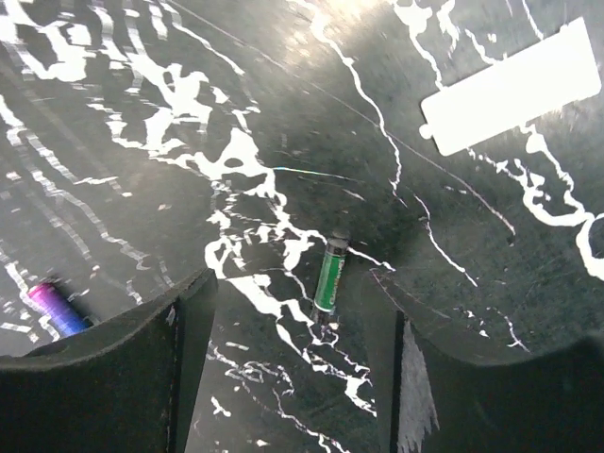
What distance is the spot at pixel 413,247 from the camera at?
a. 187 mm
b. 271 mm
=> a. 187 mm
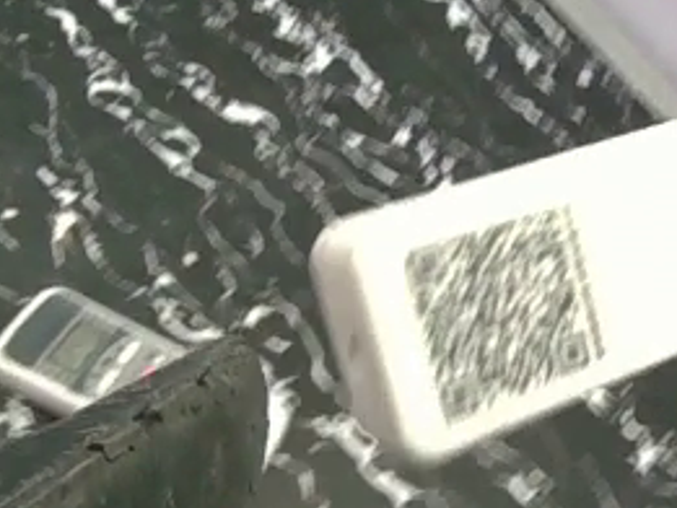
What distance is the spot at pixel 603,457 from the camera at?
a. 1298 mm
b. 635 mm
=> b. 635 mm
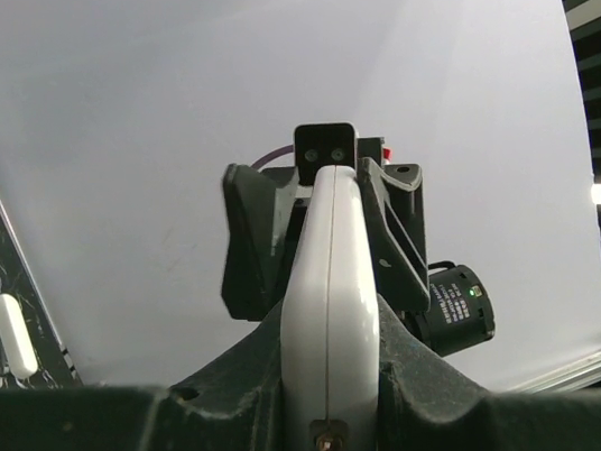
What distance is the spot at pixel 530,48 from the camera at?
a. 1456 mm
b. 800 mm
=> b. 800 mm
